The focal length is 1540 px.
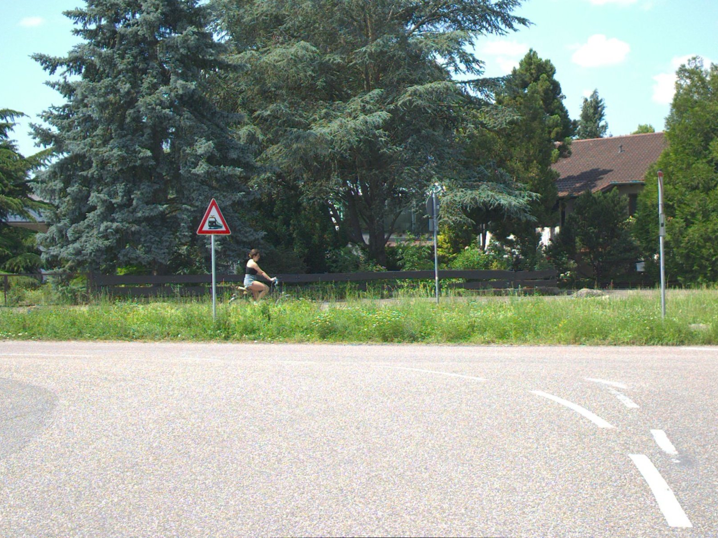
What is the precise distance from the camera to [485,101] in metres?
60.3

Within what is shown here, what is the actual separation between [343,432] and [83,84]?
41.4m

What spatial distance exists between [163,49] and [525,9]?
1679cm

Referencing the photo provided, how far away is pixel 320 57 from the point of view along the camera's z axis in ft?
181

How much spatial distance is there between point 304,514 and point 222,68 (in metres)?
44.7

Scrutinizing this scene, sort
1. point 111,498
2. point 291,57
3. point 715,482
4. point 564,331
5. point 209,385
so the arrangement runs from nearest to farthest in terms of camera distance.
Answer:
point 111,498, point 715,482, point 209,385, point 564,331, point 291,57

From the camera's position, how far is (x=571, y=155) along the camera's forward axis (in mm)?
65407

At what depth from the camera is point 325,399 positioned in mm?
14480

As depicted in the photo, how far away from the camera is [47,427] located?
12523 mm

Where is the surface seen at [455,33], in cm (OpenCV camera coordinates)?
(351, -849, 5573)

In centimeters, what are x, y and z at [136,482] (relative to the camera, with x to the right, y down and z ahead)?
(-139, 133, 966)

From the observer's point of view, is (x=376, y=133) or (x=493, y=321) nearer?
(x=493, y=321)

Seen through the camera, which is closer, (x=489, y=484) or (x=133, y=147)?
(x=489, y=484)

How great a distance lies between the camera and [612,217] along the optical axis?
62758 millimetres

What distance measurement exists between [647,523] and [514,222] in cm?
5180

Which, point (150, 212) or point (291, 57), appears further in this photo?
point (291, 57)

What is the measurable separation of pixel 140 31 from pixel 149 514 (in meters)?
42.1

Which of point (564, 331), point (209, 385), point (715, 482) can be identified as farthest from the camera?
point (564, 331)

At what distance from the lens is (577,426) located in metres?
12.5

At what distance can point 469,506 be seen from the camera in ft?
28.5

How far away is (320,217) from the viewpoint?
181 ft

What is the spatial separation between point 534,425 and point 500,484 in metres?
3.04

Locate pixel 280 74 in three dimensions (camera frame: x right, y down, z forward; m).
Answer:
(-2.85, -7.01, 55.77)
